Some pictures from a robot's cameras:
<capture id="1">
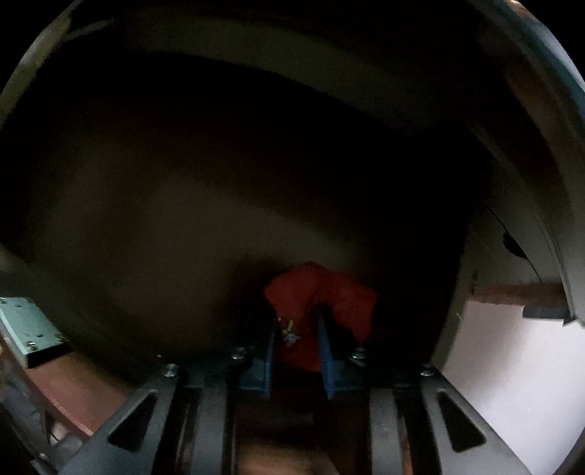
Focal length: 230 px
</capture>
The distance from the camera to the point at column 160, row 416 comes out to 4.2 centimeters.
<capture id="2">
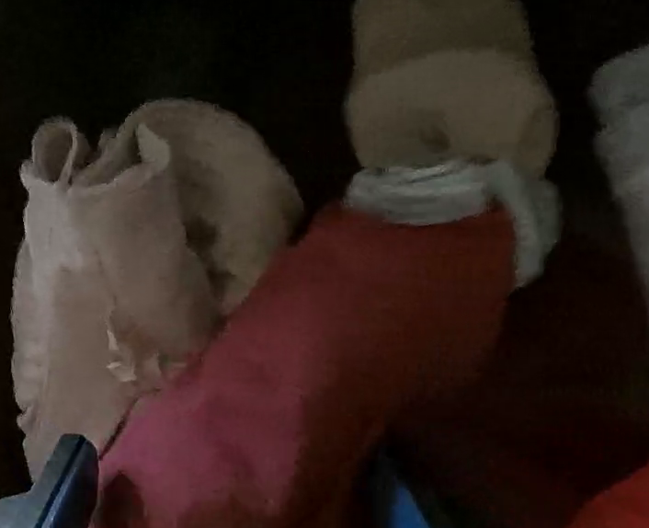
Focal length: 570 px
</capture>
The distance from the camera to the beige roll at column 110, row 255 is 12.5 centimeters.
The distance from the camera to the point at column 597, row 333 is 12.5 centimeters.
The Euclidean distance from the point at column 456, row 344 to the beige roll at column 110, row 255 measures 7.9 centimeters.
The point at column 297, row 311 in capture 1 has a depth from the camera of 10.2 centimeters.
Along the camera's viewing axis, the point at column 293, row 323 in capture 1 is 10.2 centimeters out.
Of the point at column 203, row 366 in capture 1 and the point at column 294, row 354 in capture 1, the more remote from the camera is the point at column 294, row 354 in capture 1.
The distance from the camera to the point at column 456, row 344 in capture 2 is 11.0 centimeters.
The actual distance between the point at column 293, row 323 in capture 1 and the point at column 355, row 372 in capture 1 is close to 4.2 centimeters.
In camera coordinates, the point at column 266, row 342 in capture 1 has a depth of 8.4 centimeters.
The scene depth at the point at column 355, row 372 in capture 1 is 6.7 centimeters.
